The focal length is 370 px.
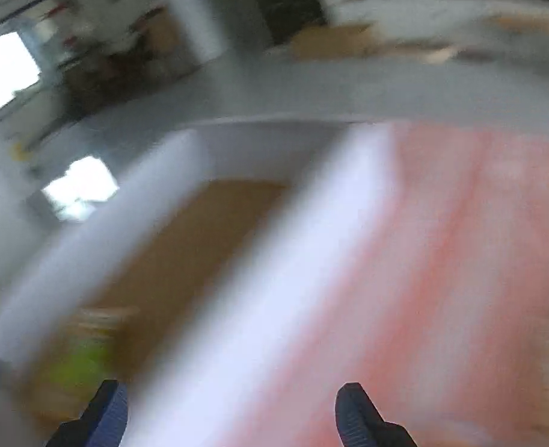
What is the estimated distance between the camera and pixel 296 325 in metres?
0.311

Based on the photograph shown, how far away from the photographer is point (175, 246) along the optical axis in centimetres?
43.2

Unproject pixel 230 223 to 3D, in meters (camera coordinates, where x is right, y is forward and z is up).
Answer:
(-0.052, 0.444, 0.001)

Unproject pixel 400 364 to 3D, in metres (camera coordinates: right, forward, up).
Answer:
(0.099, 0.257, -0.102)

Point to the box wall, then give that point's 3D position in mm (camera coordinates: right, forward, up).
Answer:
(263,313), at (-8, 267, -66)

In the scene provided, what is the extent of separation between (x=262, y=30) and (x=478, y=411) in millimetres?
3844

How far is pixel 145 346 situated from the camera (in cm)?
32.4

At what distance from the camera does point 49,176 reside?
2.809 m

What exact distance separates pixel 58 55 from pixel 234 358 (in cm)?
425.9

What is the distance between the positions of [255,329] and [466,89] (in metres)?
2.198

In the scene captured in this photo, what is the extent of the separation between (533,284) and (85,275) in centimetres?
46.4

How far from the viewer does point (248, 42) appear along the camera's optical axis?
3.641 m

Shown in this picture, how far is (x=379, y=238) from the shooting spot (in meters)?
0.369

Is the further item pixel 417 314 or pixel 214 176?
pixel 214 176

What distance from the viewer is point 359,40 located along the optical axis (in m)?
2.441

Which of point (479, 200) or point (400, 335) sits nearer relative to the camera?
point (400, 335)

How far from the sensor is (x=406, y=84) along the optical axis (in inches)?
83.45

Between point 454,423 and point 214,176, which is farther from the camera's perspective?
point 214,176

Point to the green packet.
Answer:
[80,361]
